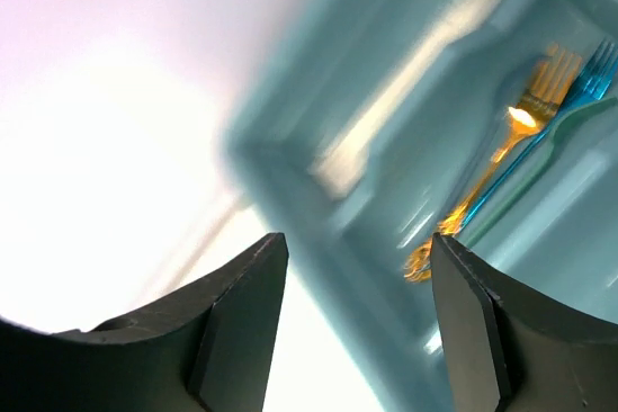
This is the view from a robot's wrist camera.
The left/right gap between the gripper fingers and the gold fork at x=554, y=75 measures 140 mm right.
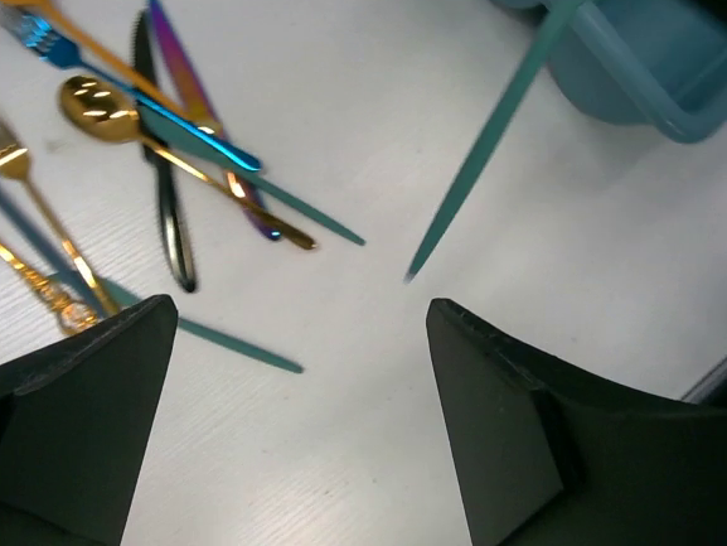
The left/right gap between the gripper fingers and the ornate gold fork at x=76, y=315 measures 163 mm left.
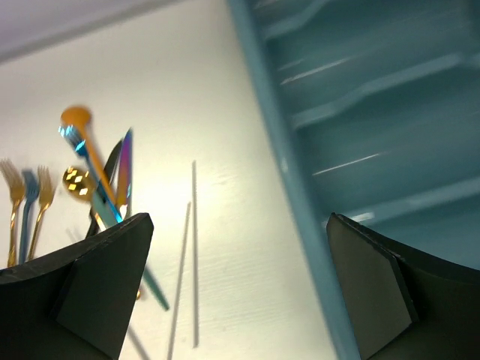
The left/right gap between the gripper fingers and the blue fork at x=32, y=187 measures 314 mm left.
